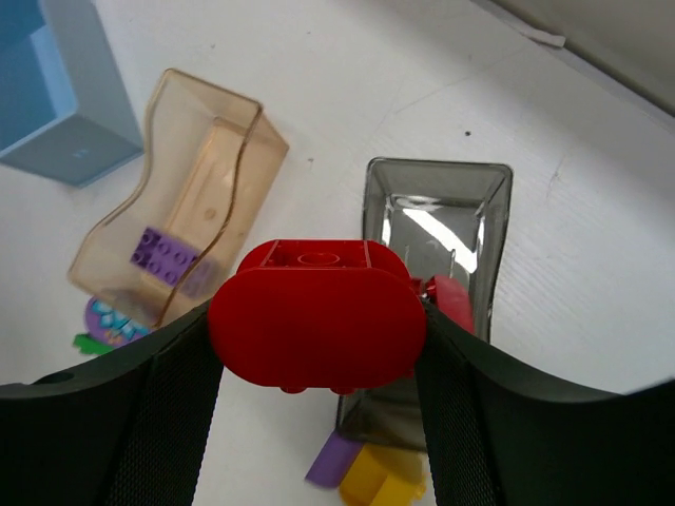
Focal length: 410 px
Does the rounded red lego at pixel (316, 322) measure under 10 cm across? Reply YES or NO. YES
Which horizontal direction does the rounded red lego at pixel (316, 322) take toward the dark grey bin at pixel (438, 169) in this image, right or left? right
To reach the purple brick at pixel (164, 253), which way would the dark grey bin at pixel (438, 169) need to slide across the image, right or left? left
